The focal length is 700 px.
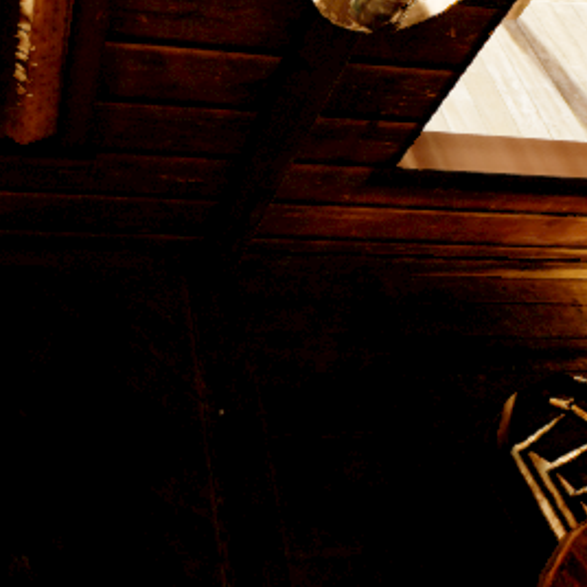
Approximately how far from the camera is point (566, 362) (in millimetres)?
3586

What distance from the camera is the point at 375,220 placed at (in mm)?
3072

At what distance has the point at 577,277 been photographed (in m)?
3.87

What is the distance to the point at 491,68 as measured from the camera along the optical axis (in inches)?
182

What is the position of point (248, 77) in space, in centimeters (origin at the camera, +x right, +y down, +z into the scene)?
(-15, -69, 216)

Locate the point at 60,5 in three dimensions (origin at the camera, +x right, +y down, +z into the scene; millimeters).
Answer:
(-630, -786, 1733)

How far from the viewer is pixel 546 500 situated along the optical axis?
8.57 feet

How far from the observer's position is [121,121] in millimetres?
2207

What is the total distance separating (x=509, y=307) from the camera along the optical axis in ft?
11.9

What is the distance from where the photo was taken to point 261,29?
1997 mm

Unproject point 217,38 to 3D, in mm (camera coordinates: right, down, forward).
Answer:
(-226, -761, 1987)

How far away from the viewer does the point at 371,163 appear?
2704mm
